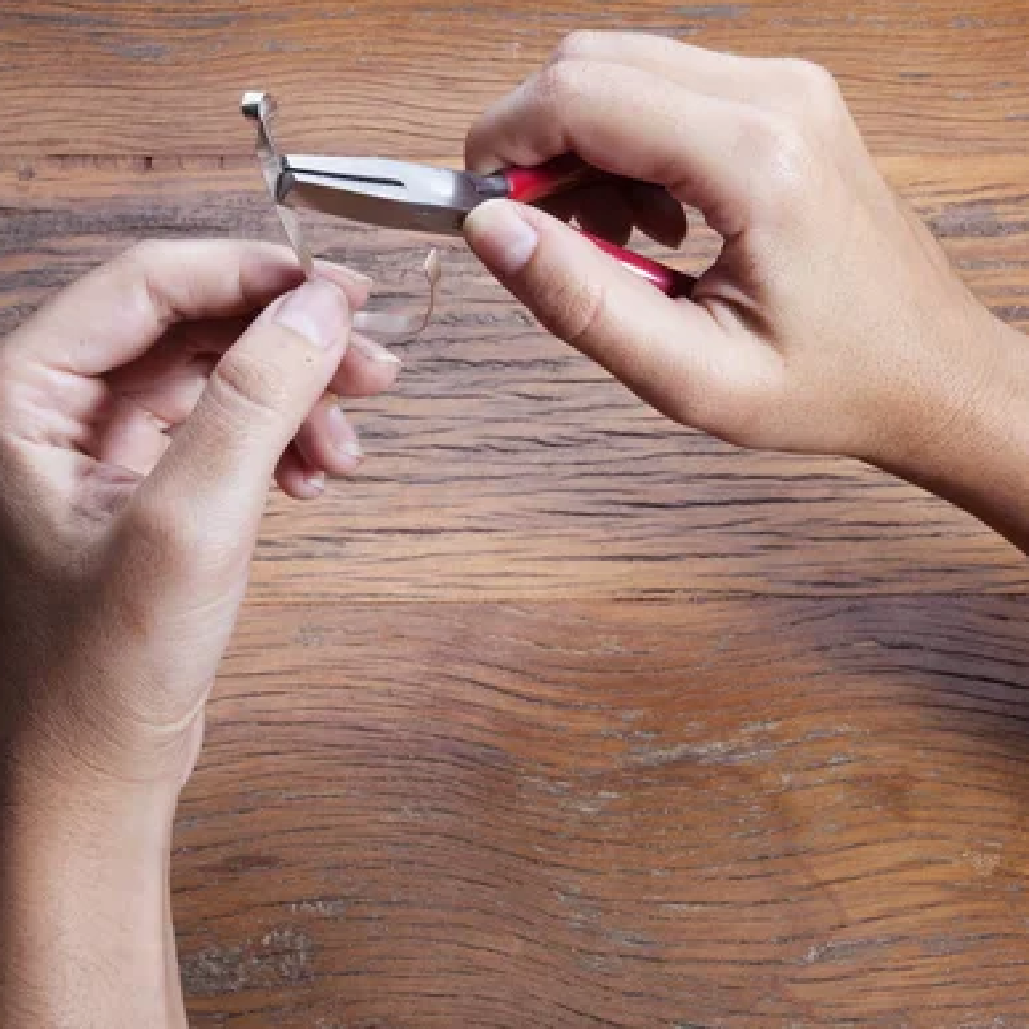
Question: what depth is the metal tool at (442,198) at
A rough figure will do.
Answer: About 25 in

